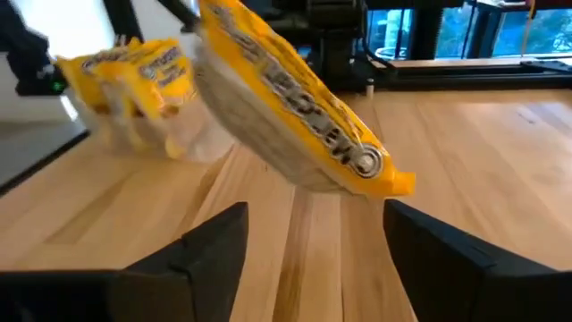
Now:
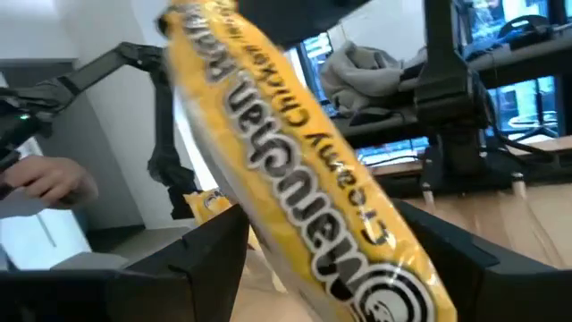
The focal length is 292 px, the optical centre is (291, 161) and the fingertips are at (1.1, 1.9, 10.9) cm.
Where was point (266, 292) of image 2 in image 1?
[154, 158]
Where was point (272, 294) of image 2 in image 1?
[160, 160]
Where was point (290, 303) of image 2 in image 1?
[179, 166]
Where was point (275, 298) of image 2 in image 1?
[165, 163]
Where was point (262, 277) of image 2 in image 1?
[151, 146]
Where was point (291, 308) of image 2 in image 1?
[181, 169]
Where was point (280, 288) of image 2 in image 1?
[173, 154]
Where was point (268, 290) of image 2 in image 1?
[157, 156]
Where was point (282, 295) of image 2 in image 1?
[174, 160]
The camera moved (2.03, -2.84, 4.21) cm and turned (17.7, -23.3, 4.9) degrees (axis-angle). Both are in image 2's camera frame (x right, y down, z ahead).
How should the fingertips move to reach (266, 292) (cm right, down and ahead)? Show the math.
Same point in image 1: (154, 158)
Lens distortion: small
With the camera's turn undone = (154, 158) rotated by (-17.7, 23.3, -4.9) degrees = (283, 254)
Disparity in y = 254 − 292 = -38 px
Pixels from centre = 254 − 161 = 93 px
Depth = (focal length × move down − pixels from centre × move ahead) ÷ disparity = (292 × (-2.84) − 93 × 4.21) ÷ (-38) = (-829.28 − 391.53) ÷ (-38) = -1220.81 ÷ (-38) = 32.1 cm
Right of the camera = (x − centre x) × depth ÷ focal length = (266 − 291) × 32.1 ÷ 292 = -2.7 cm
Down from the camera = (y − centre y) × depth ÷ focal length = (292 − 161) × 32.1 ÷ 292 = 14.4 cm
Offset = (right, down, depth) − fingertips = (-2.7, 14.4, 32.1) − (1.1, 1.9, 10.9) = (-3.8, 12.5, 21.2) cm
Would closing now pinch that exact spot? no
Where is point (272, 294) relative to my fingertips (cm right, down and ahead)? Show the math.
Same point in image 1: (160, 160)
Lens distortion: small
With the camera's turn undone = (160, 160) rotated by (-17.7, 23.3, -4.9) degrees = (288, 256)
Disparity in y = 256 − 294 = -38 px
Pixels from centre = 256 − 161 = 95 px
Depth = (focal length × move down − pixels from centre × move ahead) ÷ disparity = (292 × (-2.84) − 95 × 4.21) ÷ (-38) = (-829.28 − 399.95) ÷ (-38) = -1229.23 ÷ (-38) = 32.3 cm
Right of the camera = (x − centre x) × depth ÷ focal length = (272 − 291) × 32.3 ÷ 292 = -2.1 cm
Down from the camera = (y − centre y) × depth ÷ focal length = (294 − 161) × 32.3 ÷ 292 = 14.7 cm
Offset = (right, down, depth) − fingertips = (-2.1, 14.7, 32.3) − (1.1, 1.9, 10.9) = (-3.2, 12.8, 21.4) cm
Would closing now pinch that exact spot? no
